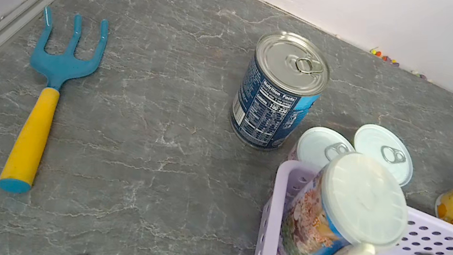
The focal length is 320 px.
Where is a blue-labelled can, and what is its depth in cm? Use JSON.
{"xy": [286, 78], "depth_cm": 33.0}
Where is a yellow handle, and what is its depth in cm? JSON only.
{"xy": [21, 167], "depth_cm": 28.5}
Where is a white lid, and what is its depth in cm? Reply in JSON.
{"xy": [376, 141], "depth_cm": 38.7}
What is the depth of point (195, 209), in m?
0.334
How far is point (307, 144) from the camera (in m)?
0.353
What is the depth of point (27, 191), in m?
0.296
